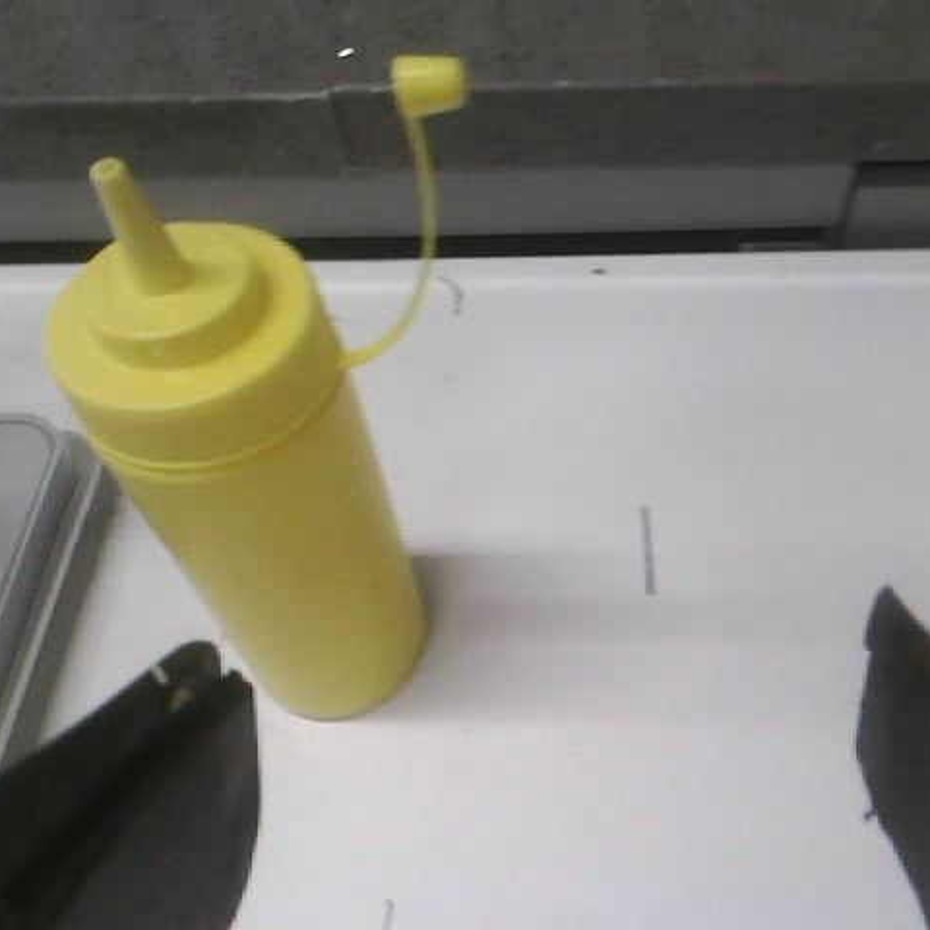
Query: Please say if the bottle near (x=237, y=456) is on the left or right of the tool.
Result: left
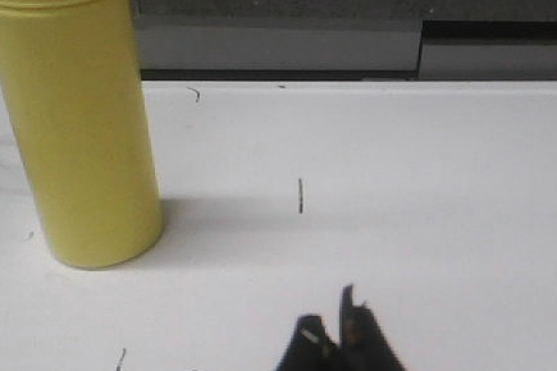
Query: Please say if the bottle near (x=71, y=88) is on the left or right of the tool.
Result: left
